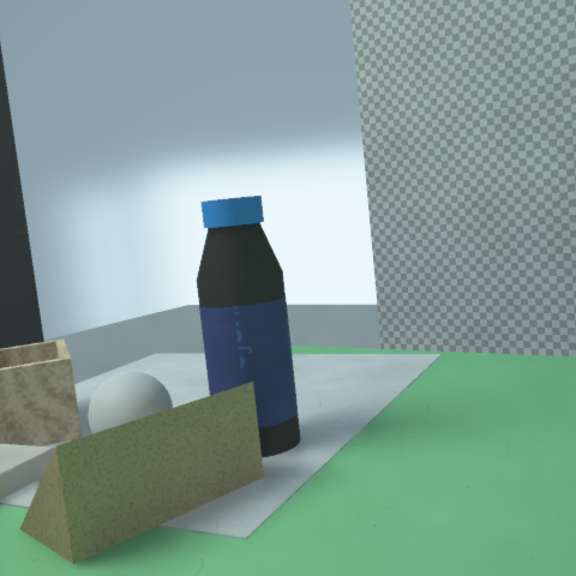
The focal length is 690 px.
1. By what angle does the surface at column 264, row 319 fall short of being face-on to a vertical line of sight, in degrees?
90 degrees.
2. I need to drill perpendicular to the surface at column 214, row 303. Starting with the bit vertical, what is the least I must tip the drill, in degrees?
89 degrees.
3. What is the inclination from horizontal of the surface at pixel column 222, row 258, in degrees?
70 degrees.
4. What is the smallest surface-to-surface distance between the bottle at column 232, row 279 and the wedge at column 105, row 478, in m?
0.007 m.
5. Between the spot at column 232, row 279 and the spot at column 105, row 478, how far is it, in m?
0.109 m.
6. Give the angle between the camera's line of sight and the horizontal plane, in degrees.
7 degrees.
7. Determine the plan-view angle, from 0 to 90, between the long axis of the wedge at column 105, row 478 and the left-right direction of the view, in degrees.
44 degrees.
